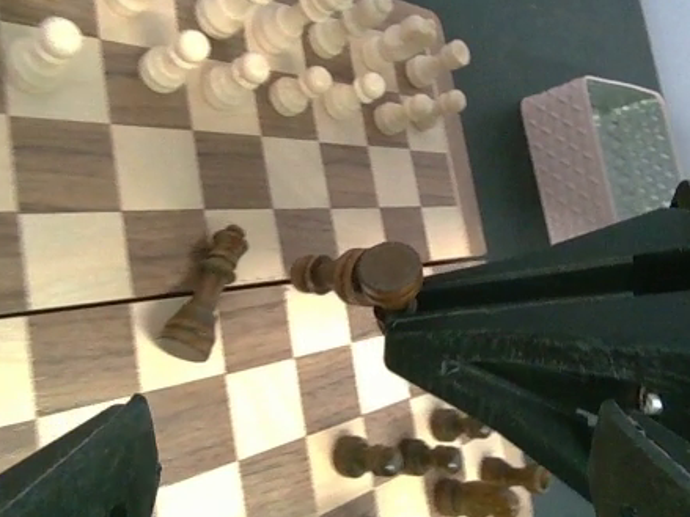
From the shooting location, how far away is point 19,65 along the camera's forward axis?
0.179 meters

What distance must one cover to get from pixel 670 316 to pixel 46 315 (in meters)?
0.163

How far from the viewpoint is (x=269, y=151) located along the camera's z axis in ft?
0.812

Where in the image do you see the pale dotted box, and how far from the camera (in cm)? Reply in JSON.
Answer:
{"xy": [598, 153], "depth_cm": 41.3}

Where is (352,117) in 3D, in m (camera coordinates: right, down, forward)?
(0.004, -0.066, 0.284)

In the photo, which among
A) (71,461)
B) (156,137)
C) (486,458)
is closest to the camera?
(71,461)

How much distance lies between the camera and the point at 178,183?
21.7 centimetres

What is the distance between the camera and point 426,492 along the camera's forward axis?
0.910ft

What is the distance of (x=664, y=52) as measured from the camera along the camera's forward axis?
2.430 feet

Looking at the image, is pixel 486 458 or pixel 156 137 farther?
pixel 486 458

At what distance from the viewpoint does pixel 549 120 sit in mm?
435

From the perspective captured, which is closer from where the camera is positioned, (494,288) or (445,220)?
(494,288)

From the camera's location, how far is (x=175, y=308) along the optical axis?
0.208 m

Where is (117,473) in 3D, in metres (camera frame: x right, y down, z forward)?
(-0.030, 0.029, 0.084)

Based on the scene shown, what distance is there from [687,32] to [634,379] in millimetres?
757

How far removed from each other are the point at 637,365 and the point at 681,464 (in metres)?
0.060

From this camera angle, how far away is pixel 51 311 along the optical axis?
18.2cm

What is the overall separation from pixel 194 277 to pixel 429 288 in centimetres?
9.0
